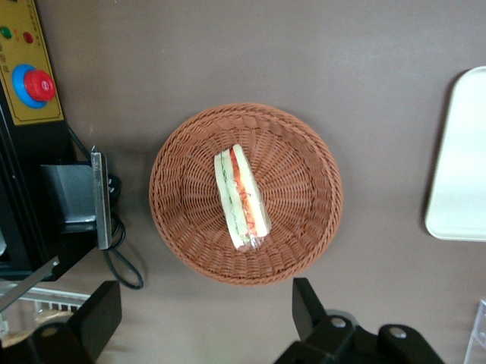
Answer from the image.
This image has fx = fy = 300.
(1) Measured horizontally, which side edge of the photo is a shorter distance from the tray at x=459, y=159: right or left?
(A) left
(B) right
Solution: (B)
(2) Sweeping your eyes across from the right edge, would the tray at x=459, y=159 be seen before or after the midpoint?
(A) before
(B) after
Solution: (A)
